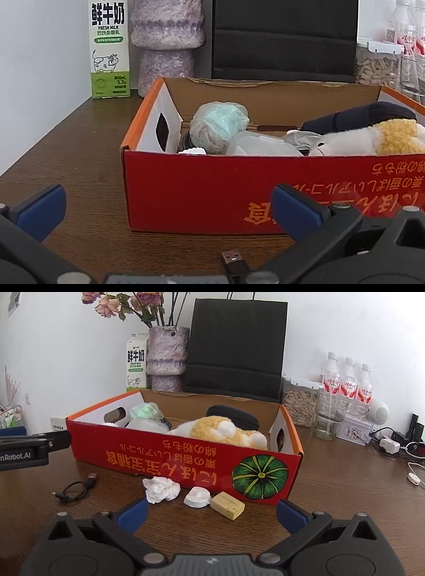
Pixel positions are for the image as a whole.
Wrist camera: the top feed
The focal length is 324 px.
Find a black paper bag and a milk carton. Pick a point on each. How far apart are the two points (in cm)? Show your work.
Black paper bag: at (285, 3), depth ≈ 48.3 cm
Milk carton: at (109, 38), depth ≈ 54.5 cm
Difference across the image ≈ 29.5 cm
Depth difference = 54.5 − 48.3 = 6.2 cm
Distance = √(difference across the image² + depth difference²) = √(29.5² + 6.2²) = 30.1 cm
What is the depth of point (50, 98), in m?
0.70
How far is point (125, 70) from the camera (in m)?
0.56
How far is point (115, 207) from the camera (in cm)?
26.3
